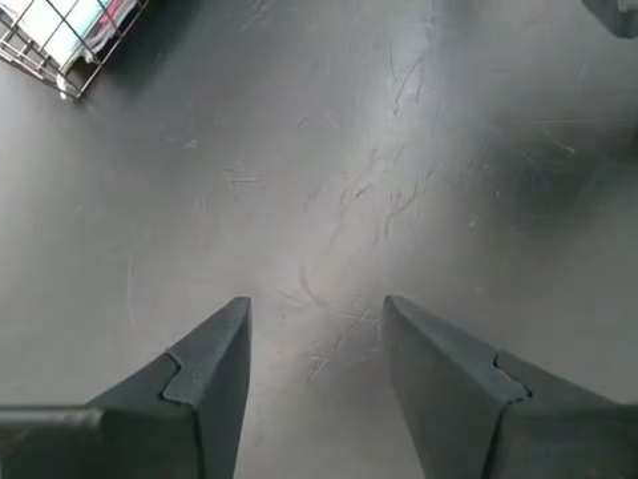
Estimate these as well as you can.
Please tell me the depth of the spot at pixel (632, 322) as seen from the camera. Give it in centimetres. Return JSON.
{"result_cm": 26.4}
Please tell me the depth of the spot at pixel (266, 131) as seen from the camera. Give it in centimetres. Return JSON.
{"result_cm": 31.0}
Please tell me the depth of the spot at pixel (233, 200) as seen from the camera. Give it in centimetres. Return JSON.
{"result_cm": 30.3}
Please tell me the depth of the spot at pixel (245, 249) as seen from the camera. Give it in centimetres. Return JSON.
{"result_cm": 29.5}
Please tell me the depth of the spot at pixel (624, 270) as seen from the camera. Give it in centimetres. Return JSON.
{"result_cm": 26.9}
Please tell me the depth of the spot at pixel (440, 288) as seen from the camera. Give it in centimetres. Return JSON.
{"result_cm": 27.7}
